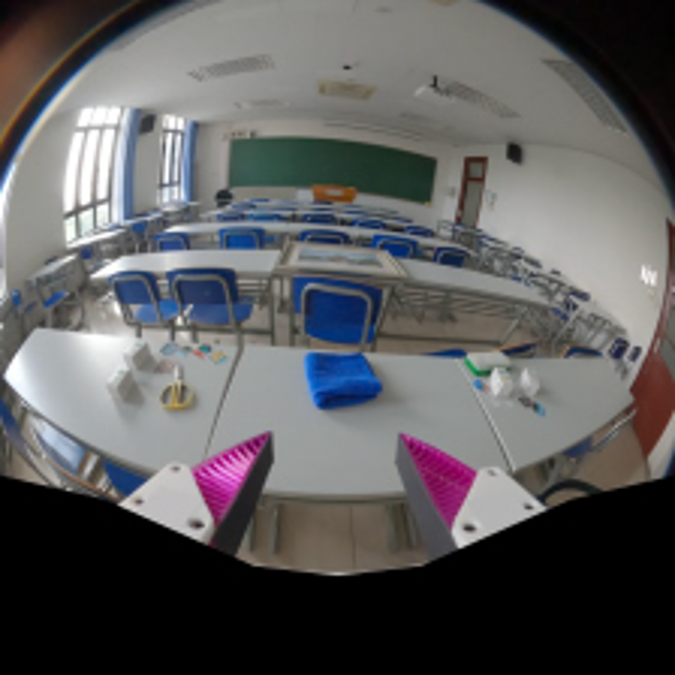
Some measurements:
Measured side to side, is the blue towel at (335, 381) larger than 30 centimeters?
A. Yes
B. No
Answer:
B
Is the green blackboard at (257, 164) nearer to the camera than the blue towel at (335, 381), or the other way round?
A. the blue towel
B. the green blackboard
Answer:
A
